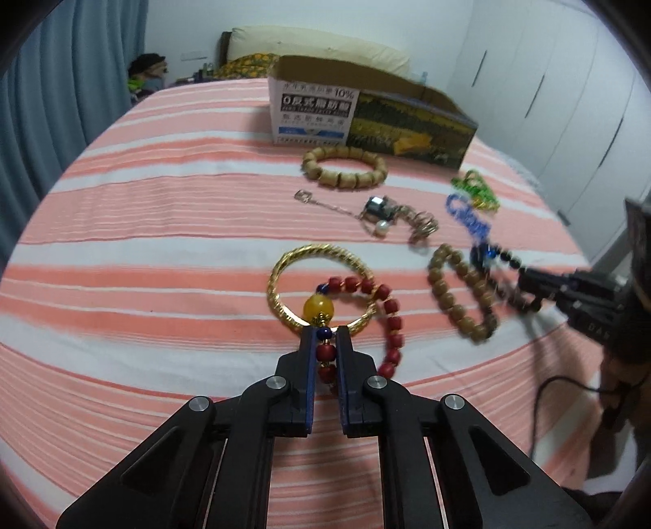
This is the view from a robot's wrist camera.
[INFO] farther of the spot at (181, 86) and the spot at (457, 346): the spot at (181, 86)
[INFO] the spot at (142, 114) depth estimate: 313 millimeters
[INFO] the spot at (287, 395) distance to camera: 74 millimeters
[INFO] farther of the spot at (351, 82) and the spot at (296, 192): the spot at (351, 82)
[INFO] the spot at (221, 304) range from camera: 137 millimeters
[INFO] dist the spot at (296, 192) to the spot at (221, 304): 122 millimeters
